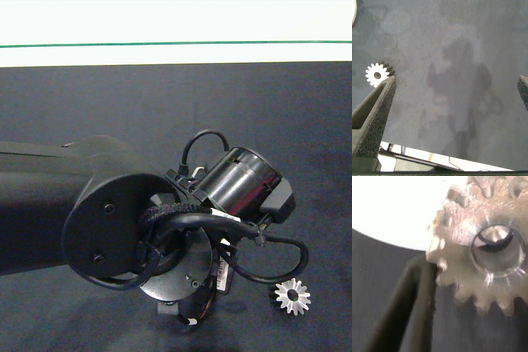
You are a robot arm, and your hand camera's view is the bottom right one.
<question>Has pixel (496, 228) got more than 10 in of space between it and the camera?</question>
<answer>no</answer>
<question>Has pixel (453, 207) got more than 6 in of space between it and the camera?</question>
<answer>no</answer>
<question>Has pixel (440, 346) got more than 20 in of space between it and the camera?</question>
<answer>no</answer>
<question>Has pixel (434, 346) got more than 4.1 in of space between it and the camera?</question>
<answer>yes</answer>
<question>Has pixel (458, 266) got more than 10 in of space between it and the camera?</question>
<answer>no</answer>
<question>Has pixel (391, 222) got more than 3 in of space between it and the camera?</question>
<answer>yes</answer>
